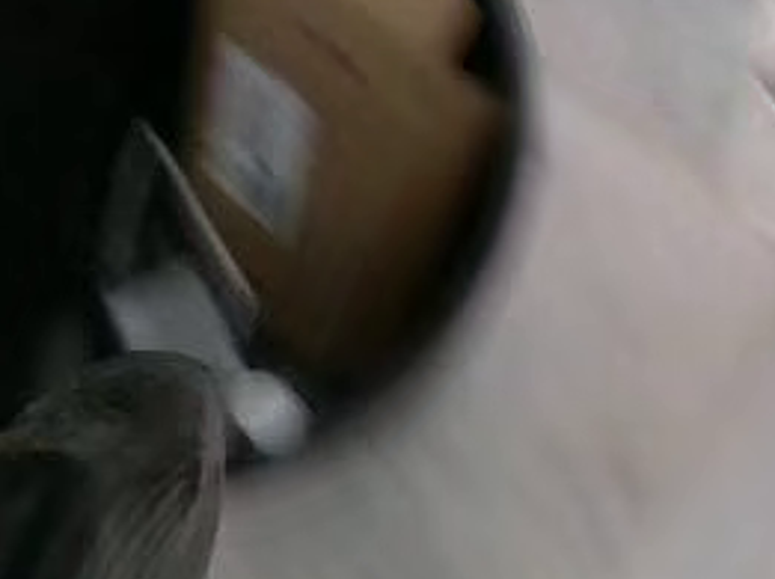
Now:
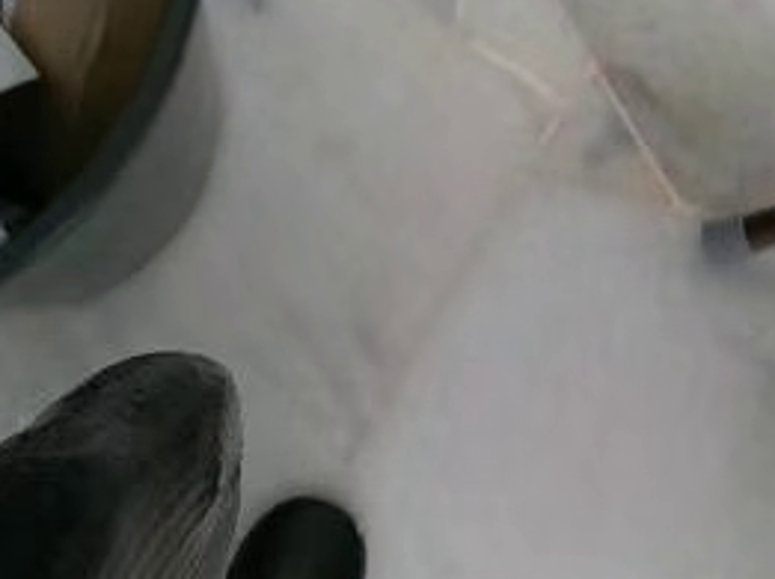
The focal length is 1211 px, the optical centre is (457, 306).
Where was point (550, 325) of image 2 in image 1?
out of view
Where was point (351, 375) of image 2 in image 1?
[603, 511]
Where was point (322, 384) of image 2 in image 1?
[574, 517]
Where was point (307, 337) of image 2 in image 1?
[563, 470]
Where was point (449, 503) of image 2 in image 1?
out of view
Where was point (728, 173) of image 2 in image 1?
out of view
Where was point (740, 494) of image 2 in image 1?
out of view
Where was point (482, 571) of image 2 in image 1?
out of view
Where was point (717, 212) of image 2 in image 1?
out of view
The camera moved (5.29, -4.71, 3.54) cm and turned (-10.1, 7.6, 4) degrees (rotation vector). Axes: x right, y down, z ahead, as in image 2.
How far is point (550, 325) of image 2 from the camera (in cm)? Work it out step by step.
Same point in image 1: out of view, so can't triangulate
Depth ≈ 68.1 cm
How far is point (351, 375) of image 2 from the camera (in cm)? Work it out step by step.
Same point in image 1: (603, 511)
Lens distortion: small
Corrected for the turn = (603, 511) rotated by (10.1, -7.6, -4) degrees = (447, 290)
Shift in x = 447 - 351 = 96 px
Pixels from centre = 447 - 457 = -10 px
Depth = (focal length * move right - pixels from centre * move ahead) / shift = (1211 * 5.29 - (-10) * 3.54) / 96 = (6406.19 - (-35.4)) / 96 = 6441.59 / 96 = 67.1 cm
